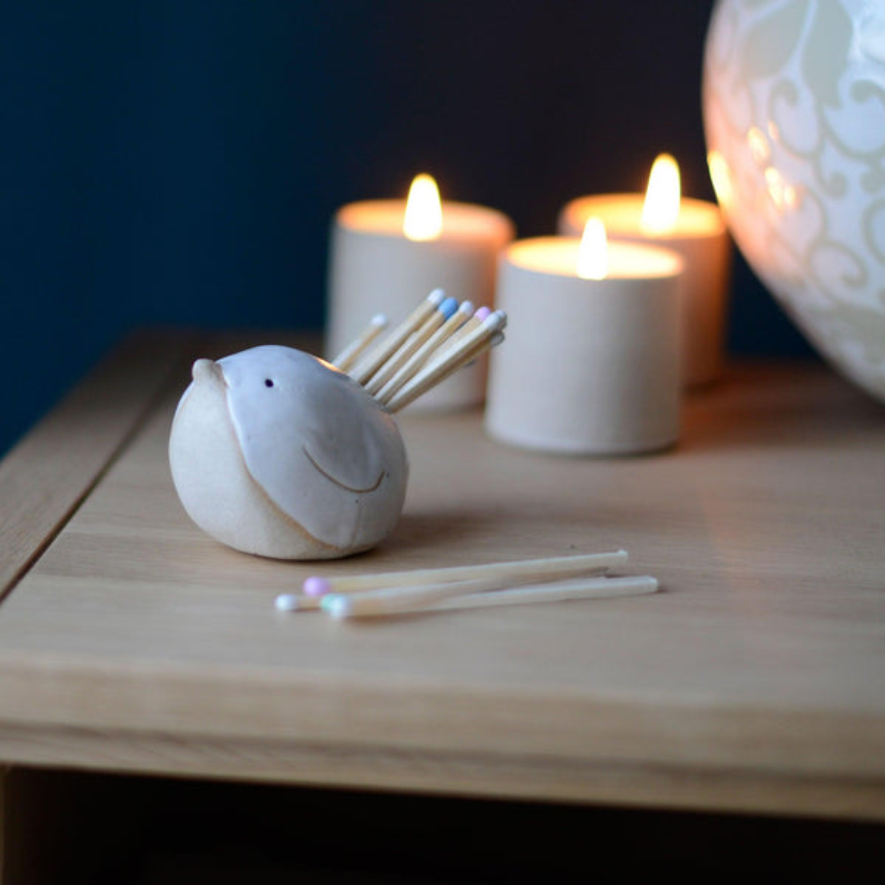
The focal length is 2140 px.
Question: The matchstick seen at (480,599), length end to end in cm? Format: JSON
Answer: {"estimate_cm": 5.9}

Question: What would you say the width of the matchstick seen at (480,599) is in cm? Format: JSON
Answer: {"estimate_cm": 0.2}

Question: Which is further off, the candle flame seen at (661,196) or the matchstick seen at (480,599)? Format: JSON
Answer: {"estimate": "candle flame"}

